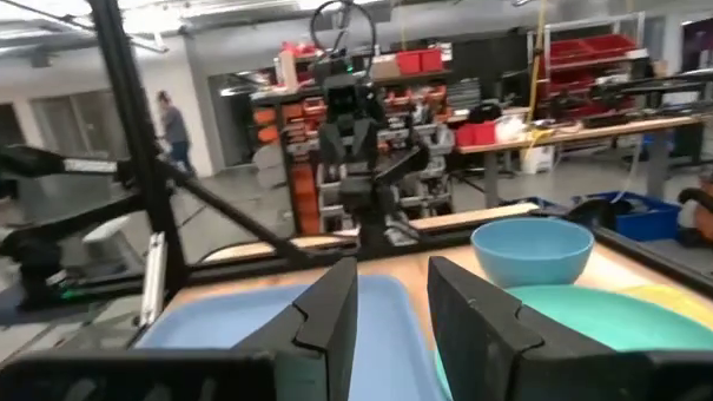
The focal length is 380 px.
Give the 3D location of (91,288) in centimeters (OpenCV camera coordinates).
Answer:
(-48.5, 16.1, 68.5)

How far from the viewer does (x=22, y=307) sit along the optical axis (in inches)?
26.02

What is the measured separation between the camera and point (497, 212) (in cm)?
83.5

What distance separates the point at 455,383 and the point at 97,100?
586.6 cm

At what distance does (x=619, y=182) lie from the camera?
336.6 cm

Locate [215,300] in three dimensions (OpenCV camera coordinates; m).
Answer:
(-0.216, 0.152, 0.577)

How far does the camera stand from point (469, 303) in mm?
75

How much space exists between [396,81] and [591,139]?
1227mm

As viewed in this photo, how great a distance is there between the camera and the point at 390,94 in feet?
7.567

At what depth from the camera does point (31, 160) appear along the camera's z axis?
2.074ft

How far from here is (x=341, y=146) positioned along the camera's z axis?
0.507 meters

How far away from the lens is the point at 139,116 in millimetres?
600

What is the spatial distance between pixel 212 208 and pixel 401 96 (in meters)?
1.842

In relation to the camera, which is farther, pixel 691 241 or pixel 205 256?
pixel 691 241

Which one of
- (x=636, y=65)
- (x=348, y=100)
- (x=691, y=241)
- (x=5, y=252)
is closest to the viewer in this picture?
(x=348, y=100)

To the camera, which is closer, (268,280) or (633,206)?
(268,280)

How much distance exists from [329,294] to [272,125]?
2641 mm

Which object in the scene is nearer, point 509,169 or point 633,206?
point 633,206

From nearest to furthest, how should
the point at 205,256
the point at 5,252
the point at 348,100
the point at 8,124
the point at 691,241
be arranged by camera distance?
the point at 348,100 < the point at 5,252 < the point at 205,256 < the point at 691,241 < the point at 8,124

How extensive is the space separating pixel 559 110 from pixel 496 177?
91.8 cm

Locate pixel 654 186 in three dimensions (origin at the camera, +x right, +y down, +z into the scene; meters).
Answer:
(2.147, -0.097, 2.734)

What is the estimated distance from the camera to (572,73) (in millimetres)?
4393

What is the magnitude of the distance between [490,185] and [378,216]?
212.2cm
